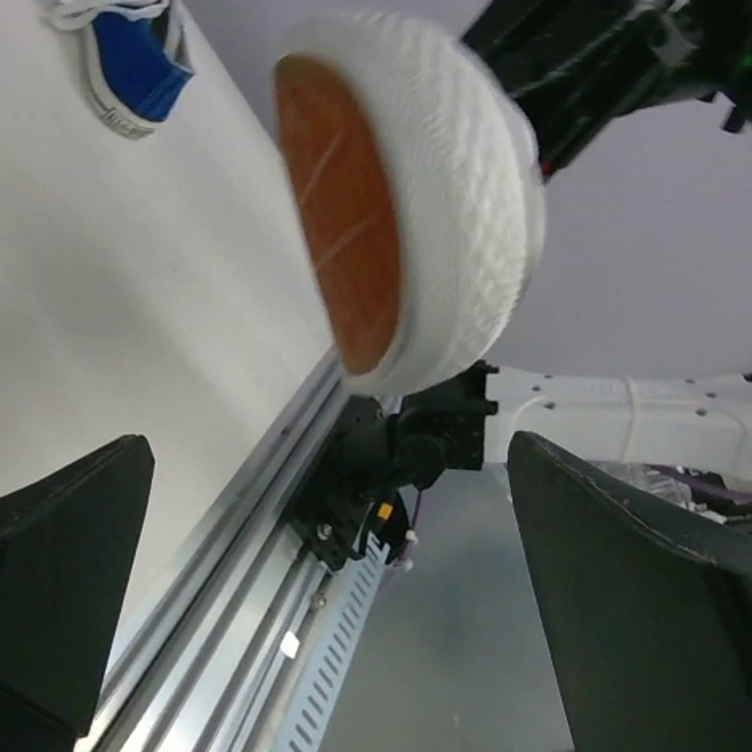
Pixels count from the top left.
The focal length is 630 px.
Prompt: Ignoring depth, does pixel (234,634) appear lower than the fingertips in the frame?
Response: Yes.

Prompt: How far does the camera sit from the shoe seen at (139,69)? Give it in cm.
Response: 47.3 cm.

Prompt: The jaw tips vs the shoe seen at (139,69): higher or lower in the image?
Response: Lower.

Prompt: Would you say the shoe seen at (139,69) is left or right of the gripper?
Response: Left.

